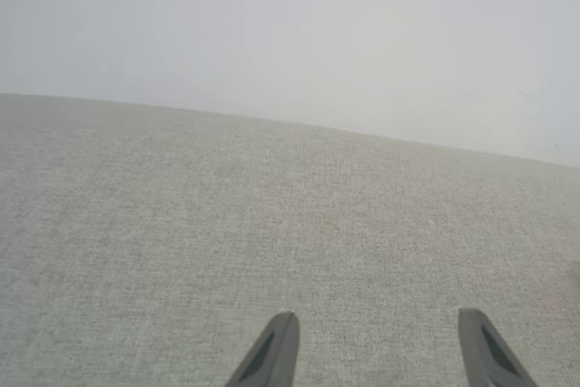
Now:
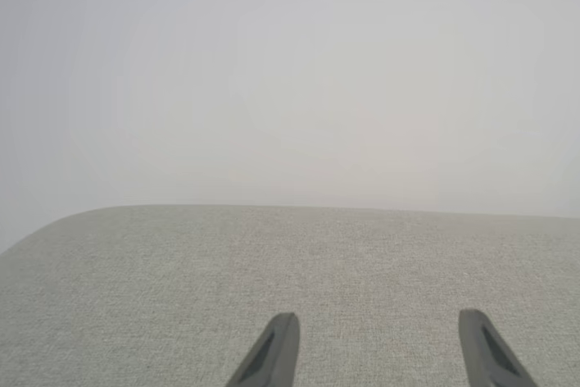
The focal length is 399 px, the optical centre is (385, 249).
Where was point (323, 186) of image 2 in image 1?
[267, 96]
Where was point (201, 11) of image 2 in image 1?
out of view
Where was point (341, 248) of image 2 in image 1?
[264, 171]
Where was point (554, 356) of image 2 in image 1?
[543, 350]
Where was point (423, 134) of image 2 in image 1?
[394, 41]
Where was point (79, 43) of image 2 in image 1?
out of view
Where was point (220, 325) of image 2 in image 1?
[49, 272]
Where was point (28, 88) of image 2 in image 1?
out of view
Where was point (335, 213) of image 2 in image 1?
[268, 126]
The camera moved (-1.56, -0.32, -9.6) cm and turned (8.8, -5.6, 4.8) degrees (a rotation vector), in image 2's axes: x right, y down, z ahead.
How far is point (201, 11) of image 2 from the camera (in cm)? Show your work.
In image 1: out of view, so can't triangulate
Estimated depth: about 54.1 cm
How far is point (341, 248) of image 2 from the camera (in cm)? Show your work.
In image 1: (264, 171)
Lens distortion: small
With the camera's turn undone = (264, 171) rotated by (-8.8, 5.6, -4.8) degrees = (304, 243)
Shift in x = 304 - 341 = -37 px
Pixels from centre = 304 - 385 = -81 px
Depth = (focal length * move right - pixels from centre * move ahead) / shift = (399 * (-1.56) - (-81) * (-9.6)) / (-37) = (-622.44 - 777.6) / (-37) = -1400.04 / (-37) = 37.8 cm
